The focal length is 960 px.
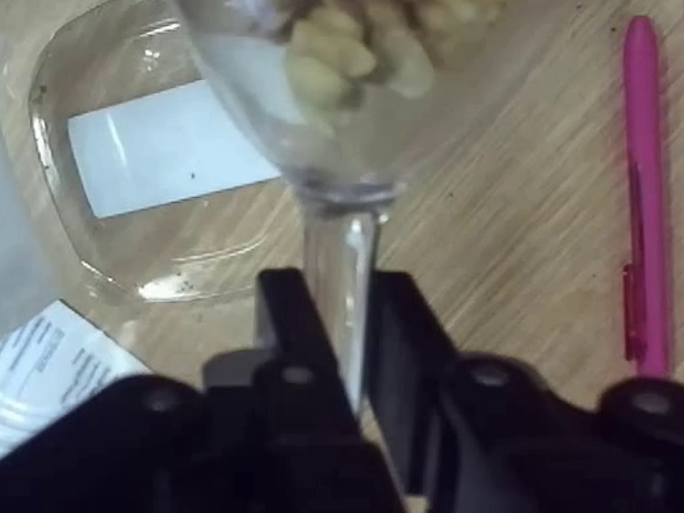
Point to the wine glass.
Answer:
(236, 99)

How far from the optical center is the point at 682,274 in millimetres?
401

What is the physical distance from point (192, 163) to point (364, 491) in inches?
13.61

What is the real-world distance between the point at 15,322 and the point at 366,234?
282mm

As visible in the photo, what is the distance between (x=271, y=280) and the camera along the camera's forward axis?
0.166 metres

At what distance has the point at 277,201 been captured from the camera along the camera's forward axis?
428 millimetres

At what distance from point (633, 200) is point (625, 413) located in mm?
276

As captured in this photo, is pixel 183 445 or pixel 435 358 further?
pixel 435 358

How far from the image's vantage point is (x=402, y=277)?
169mm

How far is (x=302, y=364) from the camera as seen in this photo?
0.437ft

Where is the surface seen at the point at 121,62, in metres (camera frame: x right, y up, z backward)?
(-0.100, 0.089, -0.428)

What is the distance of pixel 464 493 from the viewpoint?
13.1 cm

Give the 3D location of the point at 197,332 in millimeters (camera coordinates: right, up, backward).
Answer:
(-69, -36, -455)

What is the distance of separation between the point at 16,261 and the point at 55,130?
68 mm

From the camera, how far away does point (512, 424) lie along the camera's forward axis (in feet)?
0.403

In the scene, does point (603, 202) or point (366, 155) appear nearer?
point (366, 155)

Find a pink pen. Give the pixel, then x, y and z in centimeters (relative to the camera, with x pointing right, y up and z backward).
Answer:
(649,204), at (11.2, 2.0, -38.5)

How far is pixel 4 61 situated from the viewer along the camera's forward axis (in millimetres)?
428
